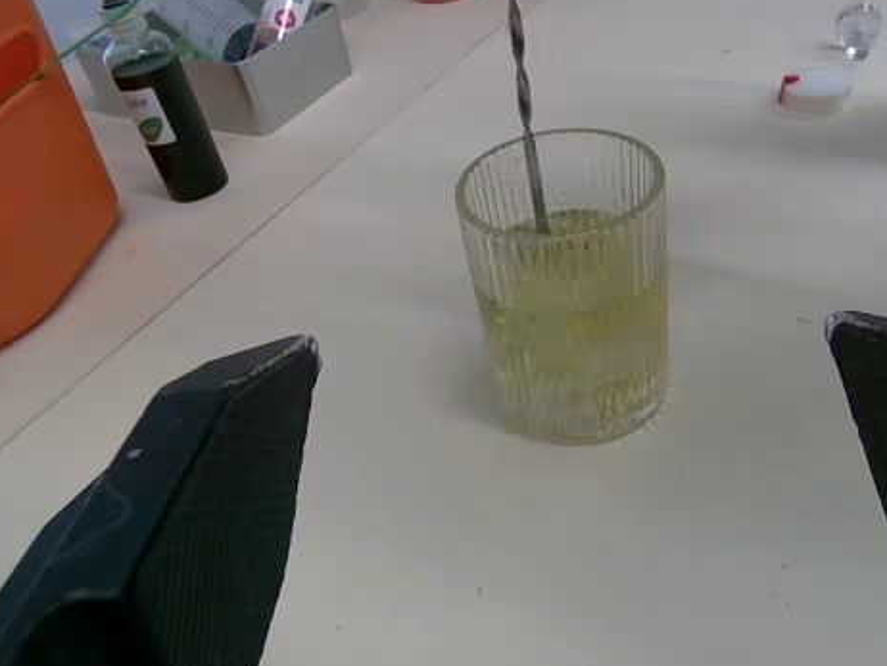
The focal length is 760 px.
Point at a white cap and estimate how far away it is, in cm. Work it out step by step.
Pixel: (818, 89)
Endpoints: (780, 91), (851, 91)
Span in pixels = 851 - 780 = 71 px
Physical span ≈ 3.9 cm
Distance = focal length × physical span / span in pixels = 760 × 3.9 / 71 = 41.7 cm
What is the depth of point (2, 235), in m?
0.355
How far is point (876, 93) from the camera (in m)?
0.439
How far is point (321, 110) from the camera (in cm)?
53.7
